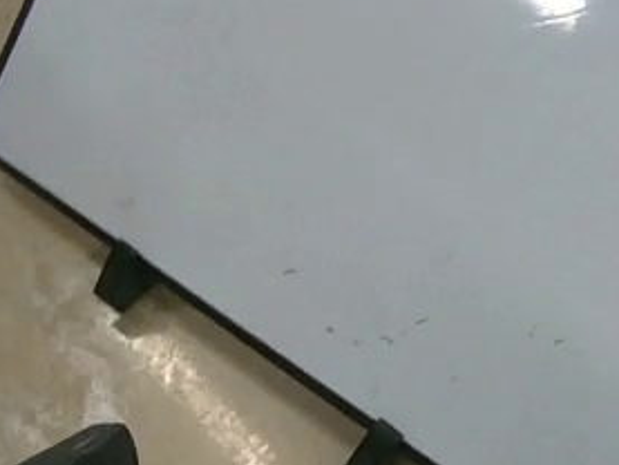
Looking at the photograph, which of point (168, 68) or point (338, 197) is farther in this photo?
point (168, 68)

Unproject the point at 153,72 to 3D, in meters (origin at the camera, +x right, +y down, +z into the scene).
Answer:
(-0.071, -0.073, 0.427)

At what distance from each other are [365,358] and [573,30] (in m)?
0.155

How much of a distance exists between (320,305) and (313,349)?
19mm

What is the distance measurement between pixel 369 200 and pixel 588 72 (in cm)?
10.1

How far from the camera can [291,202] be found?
1.276 ft

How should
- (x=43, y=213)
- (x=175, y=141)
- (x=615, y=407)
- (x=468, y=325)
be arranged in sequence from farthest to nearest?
(x=43, y=213) > (x=175, y=141) > (x=468, y=325) > (x=615, y=407)

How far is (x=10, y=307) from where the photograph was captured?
0.445 metres

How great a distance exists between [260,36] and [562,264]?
168mm

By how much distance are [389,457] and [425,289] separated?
0.266ft

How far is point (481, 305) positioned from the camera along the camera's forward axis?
1.137 ft

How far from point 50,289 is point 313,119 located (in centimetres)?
16.3

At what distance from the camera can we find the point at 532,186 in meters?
0.343

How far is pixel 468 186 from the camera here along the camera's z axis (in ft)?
1.163

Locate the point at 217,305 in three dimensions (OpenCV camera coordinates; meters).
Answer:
(-0.040, 0.033, 0.400)

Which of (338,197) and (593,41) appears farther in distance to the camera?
(338,197)

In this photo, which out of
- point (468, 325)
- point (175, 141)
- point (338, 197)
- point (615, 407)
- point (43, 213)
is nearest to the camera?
point (615, 407)

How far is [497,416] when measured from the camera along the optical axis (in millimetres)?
339

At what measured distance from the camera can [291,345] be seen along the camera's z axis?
1.251 feet

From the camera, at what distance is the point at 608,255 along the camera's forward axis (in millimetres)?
327

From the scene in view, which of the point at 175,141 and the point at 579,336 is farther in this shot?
the point at 175,141

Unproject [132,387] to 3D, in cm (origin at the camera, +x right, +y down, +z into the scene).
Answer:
(-8.2, 7.3, 41.4)

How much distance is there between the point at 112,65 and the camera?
0.438 metres
